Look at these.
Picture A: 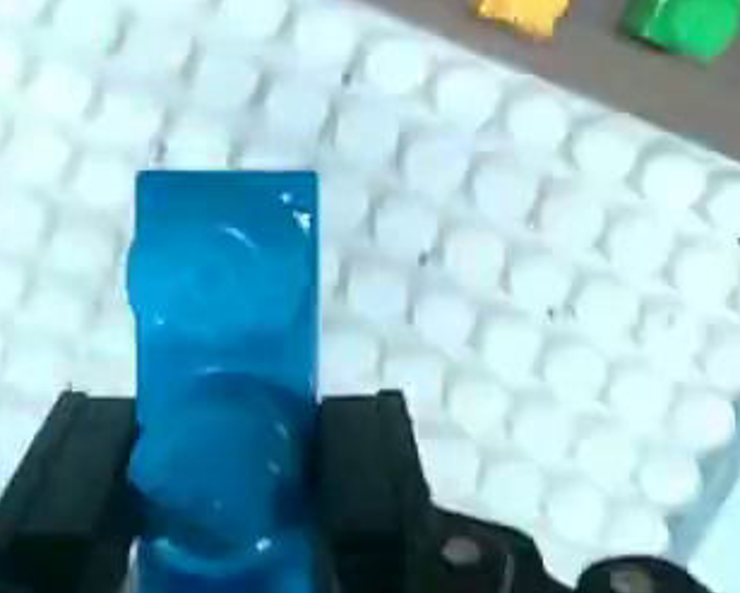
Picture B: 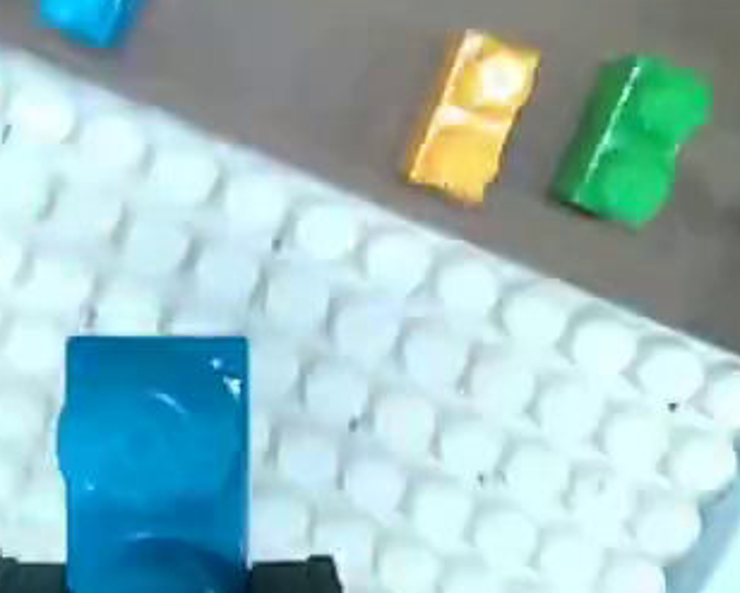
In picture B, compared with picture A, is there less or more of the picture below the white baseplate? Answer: less
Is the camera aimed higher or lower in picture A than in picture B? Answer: lower
